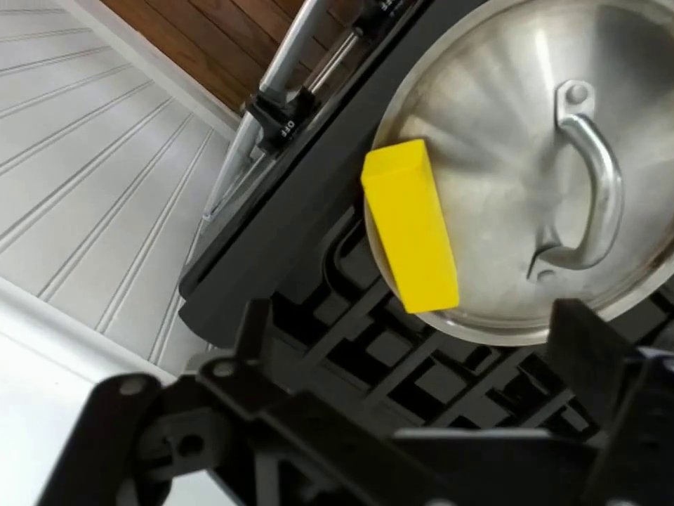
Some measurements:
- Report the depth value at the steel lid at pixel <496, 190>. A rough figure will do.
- approximately 26 centimeters
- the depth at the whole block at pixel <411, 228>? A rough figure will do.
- approximately 23 centimeters
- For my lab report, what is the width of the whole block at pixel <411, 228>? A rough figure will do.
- approximately 3 centimeters
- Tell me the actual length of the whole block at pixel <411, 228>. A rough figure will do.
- approximately 8 centimeters
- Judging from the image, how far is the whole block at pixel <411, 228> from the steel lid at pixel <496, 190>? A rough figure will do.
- approximately 6 centimeters
